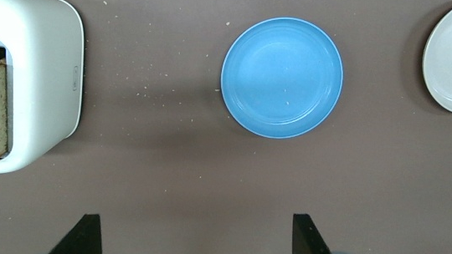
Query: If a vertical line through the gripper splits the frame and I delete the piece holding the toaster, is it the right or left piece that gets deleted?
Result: left
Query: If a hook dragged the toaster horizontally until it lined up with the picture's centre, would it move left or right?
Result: right
